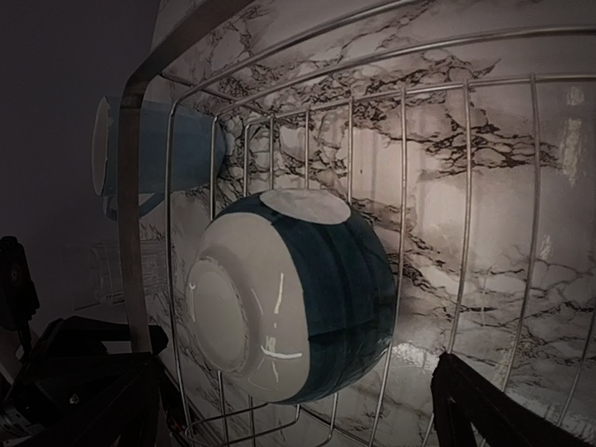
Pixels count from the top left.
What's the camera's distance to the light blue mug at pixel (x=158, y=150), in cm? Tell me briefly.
Estimated at 23.1 centimeters.
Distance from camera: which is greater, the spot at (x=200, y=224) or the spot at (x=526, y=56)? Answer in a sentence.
The more distant is the spot at (x=200, y=224).
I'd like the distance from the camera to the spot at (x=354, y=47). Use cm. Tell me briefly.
Estimated at 17.8 centimeters.
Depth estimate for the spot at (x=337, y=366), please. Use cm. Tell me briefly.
11.9 centimeters or so.
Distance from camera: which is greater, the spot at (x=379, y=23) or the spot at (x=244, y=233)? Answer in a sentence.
The spot at (x=379, y=23) is further away.
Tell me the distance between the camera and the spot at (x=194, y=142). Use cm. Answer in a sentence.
That's 25.2 centimeters.
